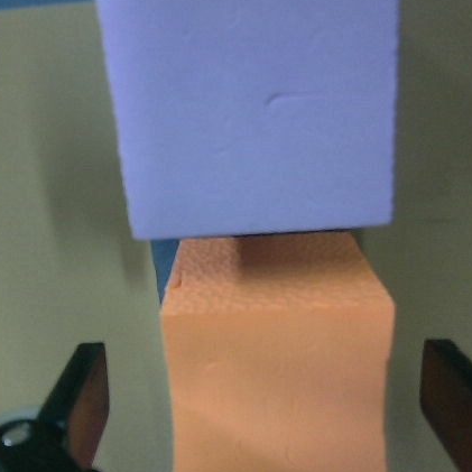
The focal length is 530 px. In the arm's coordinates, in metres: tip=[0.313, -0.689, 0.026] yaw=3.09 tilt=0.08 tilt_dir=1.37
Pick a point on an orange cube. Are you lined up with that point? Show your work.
Orange cube: pixel (279, 382)
Where the gripper would land: (264, 350)
Error right in the image ≈ 0.003 m
Error up in the image ≈ 0.009 m (measured parallel to the ground, though from here the point appears below the landing spot)
Image right, in the arm's axes = (cos(yaw), sin(yaw)) = (cos(3.09), sin(3.09)) = (-0.999, 0.052)
Image up, in the arm's axes = (-sin(yaw), cos(yaw)) = (-0.052, -0.999)
Move = error right * image right + error up * image up = 0.003 * (-0.999, 0.052) + 0.009 * (-0.052, -0.999) = (-0.003, -0.009) m
New position = tip + move = (0.313, -0.689) + (-0.003, -0.009) = (0.310, -0.698) m
Distance to move = sqrt((-0.003)^2 + (-0.009)^2) = 0.009 m
Lined up (within 0.02 m)? 0.009 < 0.02, so yes
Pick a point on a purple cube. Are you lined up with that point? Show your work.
Purple cube: pixel (251, 91)
Where the gripper would land: (264, 350)
Error right in the image ≈ -0.004 m
Error up in the image ≈ 0.078 m
Image right, in the arm's axes = (cos(yaw), sin(yaw)) = (cos(3.09), sin(3.09)) = (-0.999, 0.052)
Image up, in the arm's axes = (-sin(yaw), cos(yaw)) = (-0.052, -0.999)
Move = error right * image right + error up * image up = -0.004 * (-0.999, 0.052) + 0.078 * (-0.052, -0.999) = (0.000, -0.078) m
New position = tip + move = (0.313, -0.689) + (0.000, -0.078) = (0.313, -0.767) m
Distance to move = sqrt(0.000^2 + (-0.078)^2) = 0.078 m
Lined up (within 0.02 m)? 0.078 >= 0.02, so no
